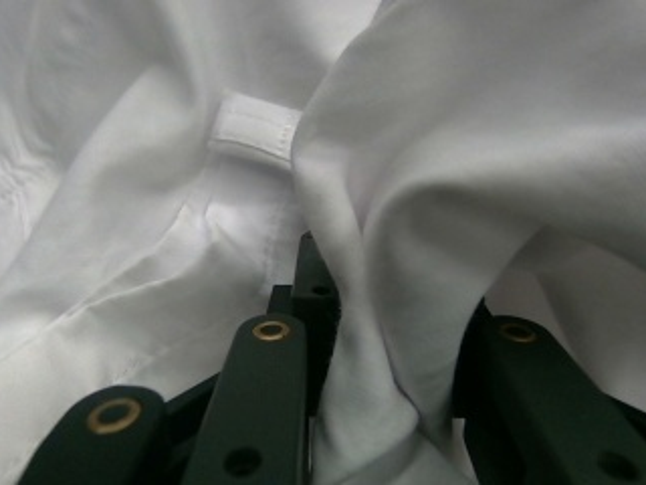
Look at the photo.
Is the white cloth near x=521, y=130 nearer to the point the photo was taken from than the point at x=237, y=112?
yes
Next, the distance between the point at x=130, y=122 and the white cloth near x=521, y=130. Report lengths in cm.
13.2
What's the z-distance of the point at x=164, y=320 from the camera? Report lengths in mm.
124
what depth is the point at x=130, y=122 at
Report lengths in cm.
15.0
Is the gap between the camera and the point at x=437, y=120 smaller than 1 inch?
no
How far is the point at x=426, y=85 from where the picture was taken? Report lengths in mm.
74
